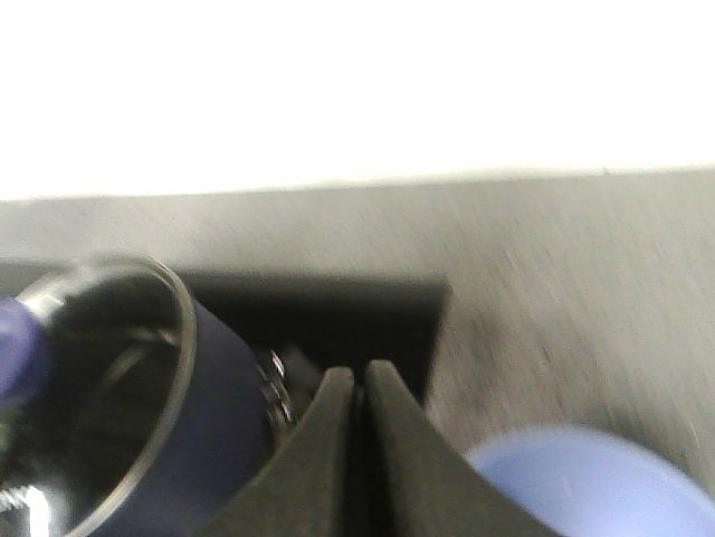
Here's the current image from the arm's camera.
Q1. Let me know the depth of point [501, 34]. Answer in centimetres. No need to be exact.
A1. 37 centimetres

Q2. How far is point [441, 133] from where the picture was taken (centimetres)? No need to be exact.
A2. 45 centimetres

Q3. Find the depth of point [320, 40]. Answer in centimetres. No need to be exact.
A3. 41 centimetres

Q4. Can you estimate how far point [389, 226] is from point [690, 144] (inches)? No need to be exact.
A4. 9 inches

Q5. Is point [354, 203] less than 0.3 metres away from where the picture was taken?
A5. No

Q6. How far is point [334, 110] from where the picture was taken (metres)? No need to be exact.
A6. 0.46 metres

